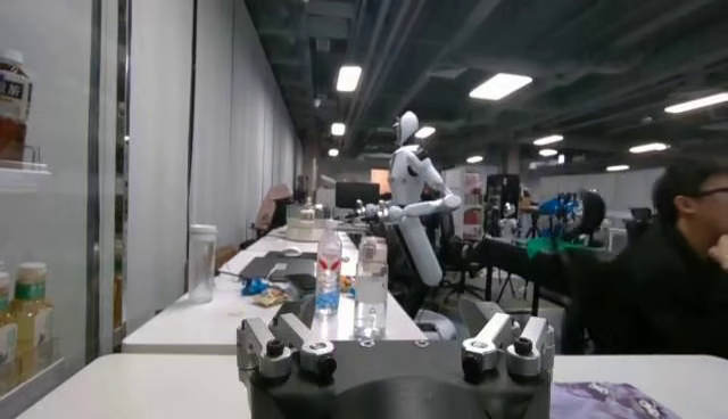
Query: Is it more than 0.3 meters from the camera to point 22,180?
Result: Yes.
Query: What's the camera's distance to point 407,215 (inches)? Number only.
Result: 85.9
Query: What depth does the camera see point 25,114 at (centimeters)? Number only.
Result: 64.8
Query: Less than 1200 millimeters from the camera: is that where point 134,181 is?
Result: No.
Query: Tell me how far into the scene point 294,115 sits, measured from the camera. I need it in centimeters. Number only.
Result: 856.1
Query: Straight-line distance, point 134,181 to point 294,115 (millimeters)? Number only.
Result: 6730
